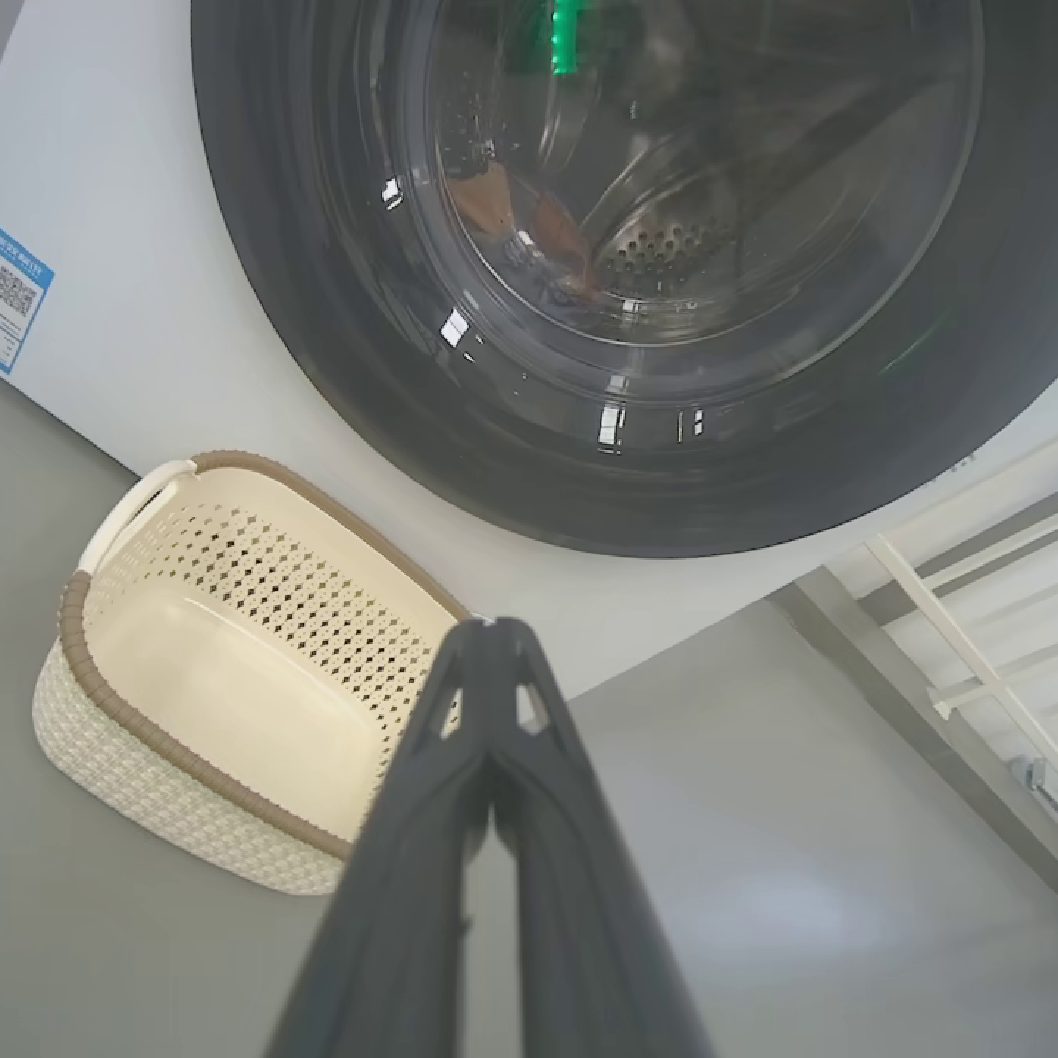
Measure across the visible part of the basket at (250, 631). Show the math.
Actual size ≈ 23.5 cm
Opposite edges: (153, 833), (318, 493)
Size in pixels = sqrt((318 - 153)^2 + (833 - 493)^2) = 378 px
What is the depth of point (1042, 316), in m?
0.35
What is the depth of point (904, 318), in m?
0.38
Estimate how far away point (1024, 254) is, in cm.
34.6
